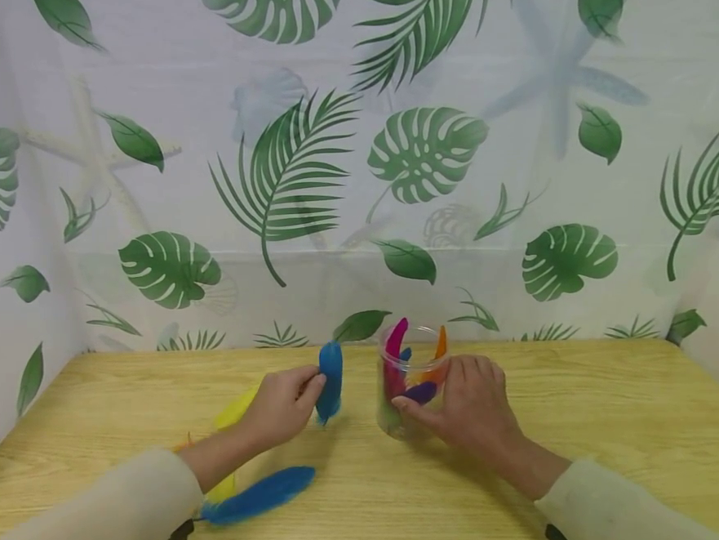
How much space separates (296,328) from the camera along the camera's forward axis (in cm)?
68.7

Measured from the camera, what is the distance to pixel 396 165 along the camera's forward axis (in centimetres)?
54.5

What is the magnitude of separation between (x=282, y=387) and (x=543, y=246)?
436 millimetres

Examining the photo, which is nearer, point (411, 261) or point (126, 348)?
point (411, 261)

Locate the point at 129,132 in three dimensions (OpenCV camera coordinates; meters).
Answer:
(-0.284, -0.189, 0.512)

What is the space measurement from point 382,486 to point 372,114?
481 mm

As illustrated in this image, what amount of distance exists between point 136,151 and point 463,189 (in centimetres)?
42.5

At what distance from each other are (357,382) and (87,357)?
459 mm

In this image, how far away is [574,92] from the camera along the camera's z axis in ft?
1.72

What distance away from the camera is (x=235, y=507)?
45.0cm

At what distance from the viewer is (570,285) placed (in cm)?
66.8

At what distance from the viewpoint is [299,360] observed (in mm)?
667

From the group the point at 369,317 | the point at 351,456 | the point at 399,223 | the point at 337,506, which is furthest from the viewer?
the point at 369,317

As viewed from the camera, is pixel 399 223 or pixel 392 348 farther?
pixel 399 223

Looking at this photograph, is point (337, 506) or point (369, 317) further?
point (369, 317)

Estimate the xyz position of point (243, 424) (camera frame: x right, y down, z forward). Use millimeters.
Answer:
(-115, 169, 410)

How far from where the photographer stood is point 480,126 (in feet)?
1.74

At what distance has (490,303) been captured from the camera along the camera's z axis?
0.67 m

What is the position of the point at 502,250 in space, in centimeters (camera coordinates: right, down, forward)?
(20.5, -3.1, 62.0)

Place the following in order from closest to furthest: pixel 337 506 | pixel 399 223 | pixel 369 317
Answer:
1. pixel 337 506
2. pixel 399 223
3. pixel 369 317

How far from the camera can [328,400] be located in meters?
0.52

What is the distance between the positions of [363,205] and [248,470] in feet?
1.29

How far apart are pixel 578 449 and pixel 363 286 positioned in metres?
0.36
